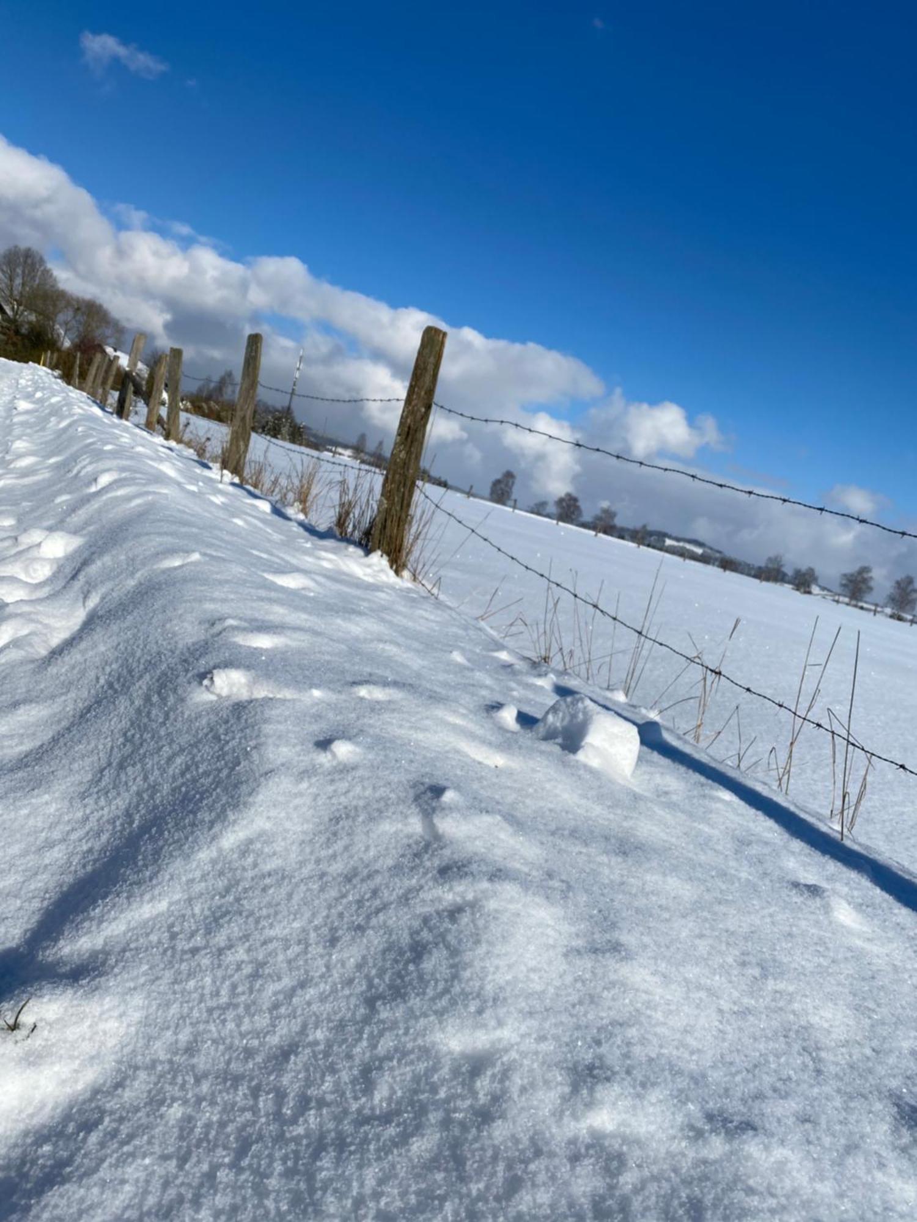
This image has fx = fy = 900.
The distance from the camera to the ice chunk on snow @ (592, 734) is 2060 millimeters.
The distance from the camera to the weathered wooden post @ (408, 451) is 4193 millimeters.
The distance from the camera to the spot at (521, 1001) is 1322 millimeters.
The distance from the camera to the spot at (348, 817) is 1574 millimeters.
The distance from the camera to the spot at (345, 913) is 1412 millimeters.
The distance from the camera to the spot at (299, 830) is 1539 millimeters.
